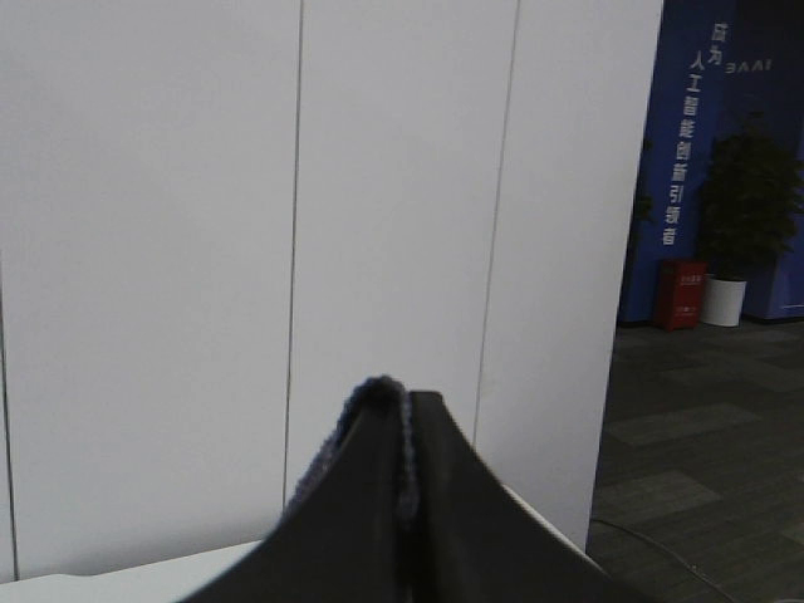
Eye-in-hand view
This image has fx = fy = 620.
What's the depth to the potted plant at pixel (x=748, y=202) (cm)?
It's roughly 492.9 centimeters from the lens.

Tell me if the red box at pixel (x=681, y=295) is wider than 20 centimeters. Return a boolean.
True

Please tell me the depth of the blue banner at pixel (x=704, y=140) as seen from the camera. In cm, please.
490.2 centimeters.

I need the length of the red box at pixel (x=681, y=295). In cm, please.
Maybe 56.3 centimeters.

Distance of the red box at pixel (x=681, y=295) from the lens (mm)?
Maybe 4832 millimeters.

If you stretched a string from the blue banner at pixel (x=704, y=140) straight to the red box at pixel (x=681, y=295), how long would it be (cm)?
They're about 123.8 centimeters apart.

